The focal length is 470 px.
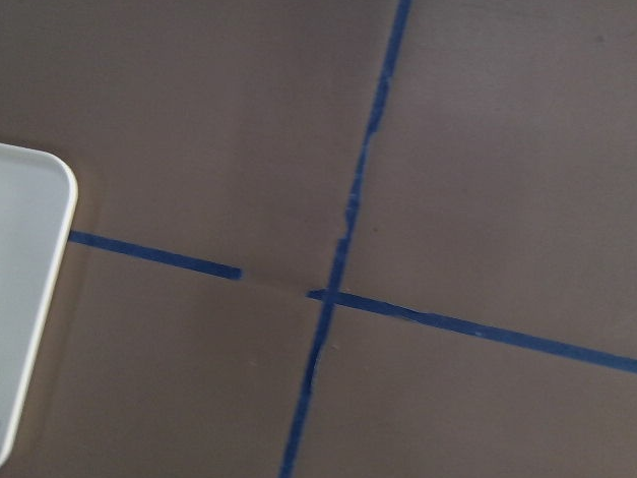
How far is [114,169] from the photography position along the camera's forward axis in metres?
0.388

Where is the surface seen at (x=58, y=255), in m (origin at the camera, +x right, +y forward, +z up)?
(-0.213, 0.386, -0.014)

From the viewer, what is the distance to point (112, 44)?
39.6 centimetres

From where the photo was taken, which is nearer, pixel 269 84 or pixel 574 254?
pixel 574 254

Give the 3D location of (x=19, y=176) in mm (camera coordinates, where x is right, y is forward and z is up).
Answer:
(-250, 394, 52)

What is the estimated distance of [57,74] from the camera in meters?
0.399

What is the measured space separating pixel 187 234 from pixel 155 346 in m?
0.092

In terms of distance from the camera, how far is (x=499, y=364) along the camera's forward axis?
0.346 meters

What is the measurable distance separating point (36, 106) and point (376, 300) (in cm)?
32.8

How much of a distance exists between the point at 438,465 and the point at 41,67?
0.455 metres

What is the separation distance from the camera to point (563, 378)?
1.119 ft

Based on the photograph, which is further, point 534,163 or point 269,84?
point 269,84

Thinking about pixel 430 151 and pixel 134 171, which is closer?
pixel 430 151

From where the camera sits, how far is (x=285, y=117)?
375mm

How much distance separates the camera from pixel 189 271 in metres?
0.375

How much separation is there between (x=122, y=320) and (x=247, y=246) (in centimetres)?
11.7

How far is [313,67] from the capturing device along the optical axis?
0.376 meters

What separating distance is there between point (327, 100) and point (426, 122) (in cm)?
7.9

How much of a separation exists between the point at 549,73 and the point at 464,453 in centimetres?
29.2

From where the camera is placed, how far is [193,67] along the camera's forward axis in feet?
1.268

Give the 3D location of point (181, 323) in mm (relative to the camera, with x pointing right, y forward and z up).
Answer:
(-109, 374, -67)
